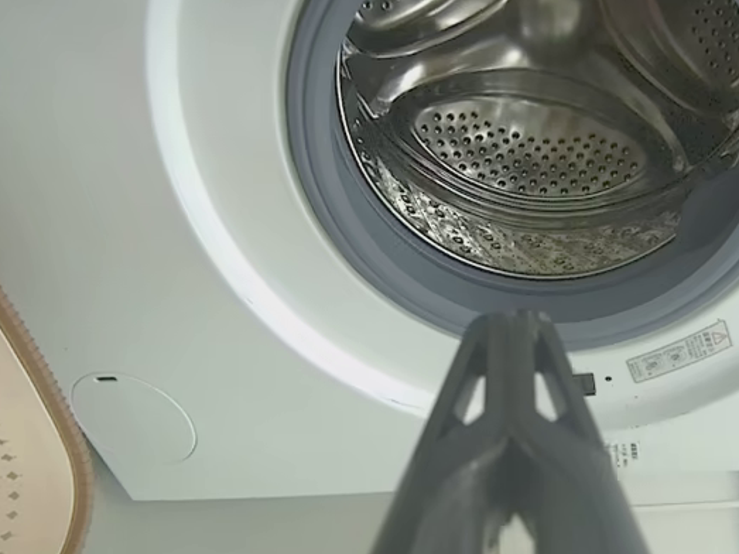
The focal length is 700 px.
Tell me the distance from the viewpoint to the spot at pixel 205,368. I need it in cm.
About 60.2 cm

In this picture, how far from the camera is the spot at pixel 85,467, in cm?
About 51.7 cm

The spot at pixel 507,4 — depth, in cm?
About 71.4 cm

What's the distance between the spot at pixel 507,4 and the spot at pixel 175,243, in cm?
About 41.8 cm

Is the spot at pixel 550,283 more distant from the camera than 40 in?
No

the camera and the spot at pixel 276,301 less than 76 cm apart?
Yes

